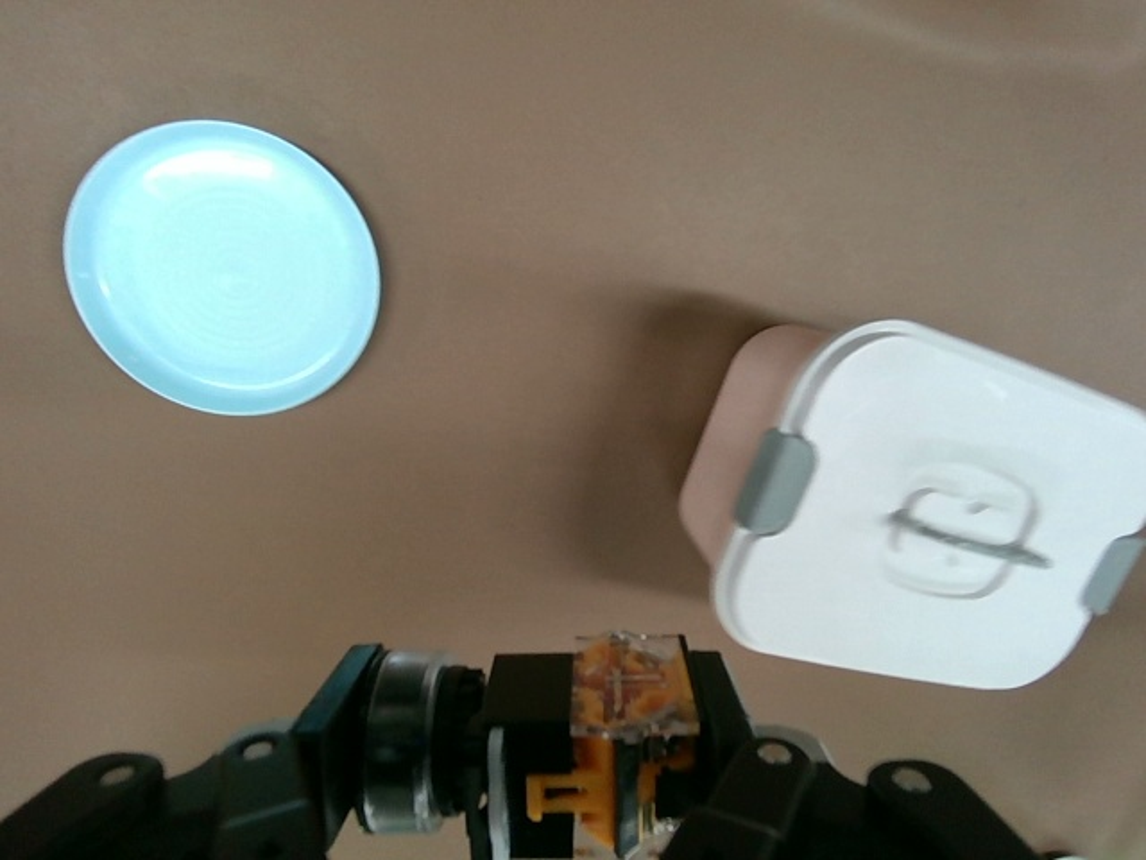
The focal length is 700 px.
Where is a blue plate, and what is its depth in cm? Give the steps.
Location: (224, 266)
Edges: (222, 122), (222, 414)
Apparent size = 414 - 122 = 292 px
Real size: about 18.5 cm
Distance = focal length * real size / apparent size = 700 * 18.5 / 292 = 44.3 cm
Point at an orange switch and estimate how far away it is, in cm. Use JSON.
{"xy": [622, 701], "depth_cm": 13.0}
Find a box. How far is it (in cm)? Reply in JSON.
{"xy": [923, 500], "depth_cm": 46.3}
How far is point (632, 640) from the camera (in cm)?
14.9
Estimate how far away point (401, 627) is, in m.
0.57
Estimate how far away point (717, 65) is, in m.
0.49
